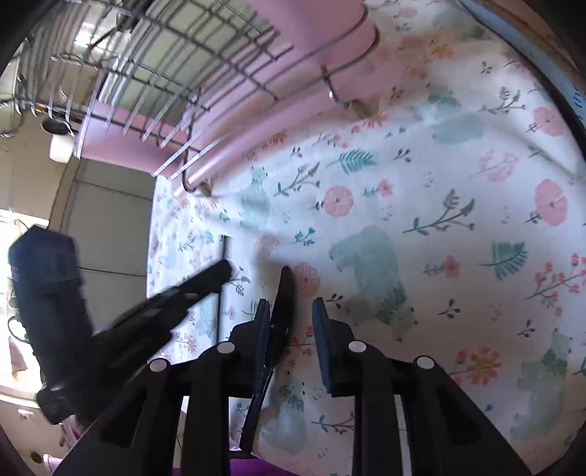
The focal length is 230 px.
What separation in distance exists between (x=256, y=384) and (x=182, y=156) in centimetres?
23.1

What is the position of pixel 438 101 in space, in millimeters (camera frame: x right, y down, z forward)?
(98, -99, 102)

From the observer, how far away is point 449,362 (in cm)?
8.3

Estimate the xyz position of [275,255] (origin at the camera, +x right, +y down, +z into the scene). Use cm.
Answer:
(-1.1, 0.4, 16.3)

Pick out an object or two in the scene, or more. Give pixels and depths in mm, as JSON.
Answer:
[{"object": "black serrated knife", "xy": [280, 315], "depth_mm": 148}]

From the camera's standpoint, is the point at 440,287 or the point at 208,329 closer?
the point at 440,287

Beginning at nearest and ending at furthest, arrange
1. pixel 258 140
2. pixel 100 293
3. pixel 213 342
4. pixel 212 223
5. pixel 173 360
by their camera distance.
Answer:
pixel 258 140
pixel 213 342
pixel 212 223
pixel 173 360
pixel 100 293

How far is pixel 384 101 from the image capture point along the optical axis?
0.127 metres

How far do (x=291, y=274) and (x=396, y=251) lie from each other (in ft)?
0.234

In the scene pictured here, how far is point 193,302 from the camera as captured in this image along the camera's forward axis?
134 millimetres

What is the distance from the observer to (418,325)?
0.098m

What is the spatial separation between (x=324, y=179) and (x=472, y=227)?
99mm

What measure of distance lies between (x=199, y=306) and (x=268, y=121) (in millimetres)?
185

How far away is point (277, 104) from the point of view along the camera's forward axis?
5.42 inches

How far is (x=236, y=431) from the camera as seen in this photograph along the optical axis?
0.484 feet

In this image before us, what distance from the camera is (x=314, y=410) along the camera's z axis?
12.1 cm

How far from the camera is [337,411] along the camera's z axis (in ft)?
0.367

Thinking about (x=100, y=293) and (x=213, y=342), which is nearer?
(x=213, y=342)
